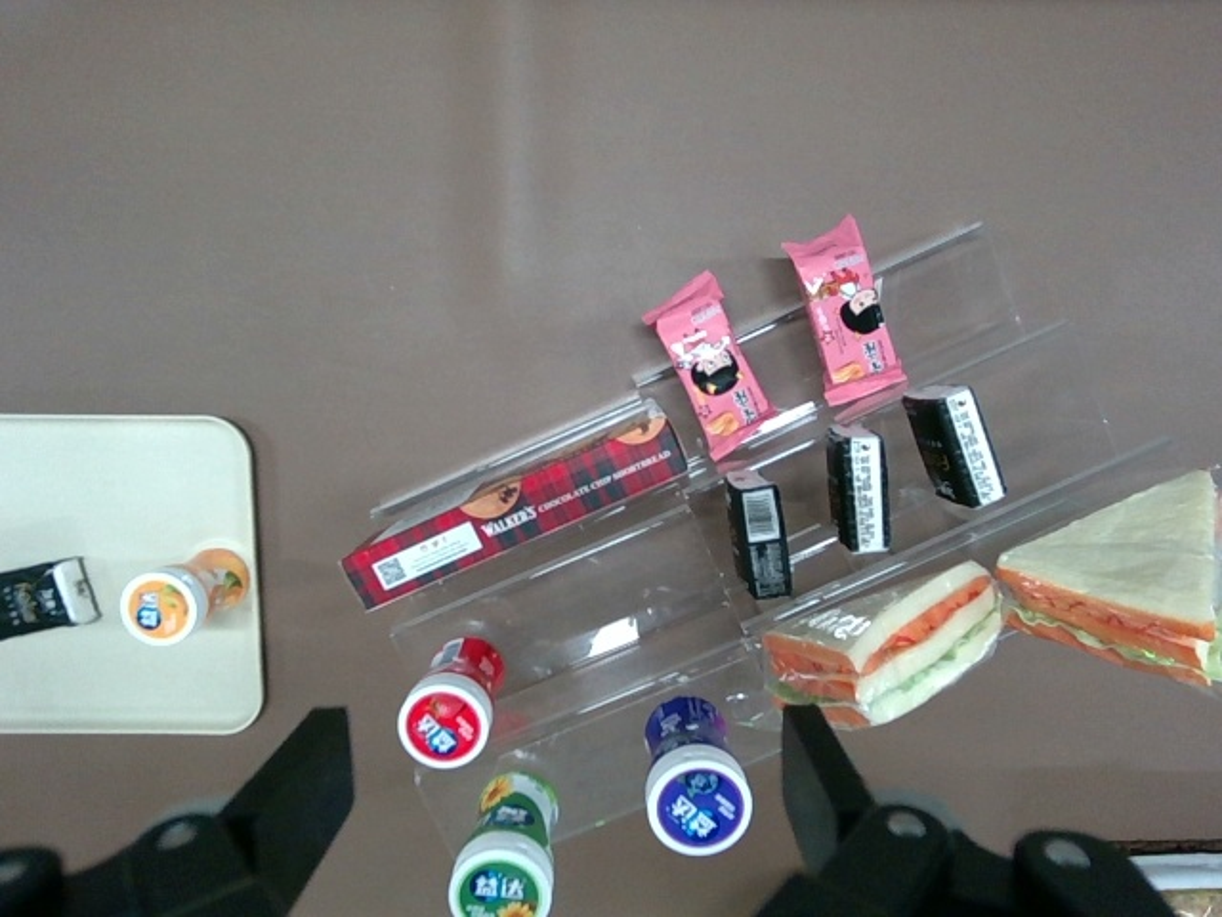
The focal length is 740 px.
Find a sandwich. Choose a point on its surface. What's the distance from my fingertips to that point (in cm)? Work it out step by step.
Where the fingertips would meet: at (573, 712), depth ≈ 15.5 cm
Sandwich: at (871, 658), depth ≈ 36.3 cm
Ahead = object depth - fingertip depth = 36.3 - 15.5 = 20.8 cm
Right of the fingertips ≈ 13.5 cm
Down from the fingertips ≈ 4.5 cm
Distance = √(ahead² + right² + down²) = √(20.8² + 13.5² + 4.5²) = 25.2 cm
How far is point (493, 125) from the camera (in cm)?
56.2
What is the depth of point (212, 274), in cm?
57.5
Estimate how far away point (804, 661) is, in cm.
39.7
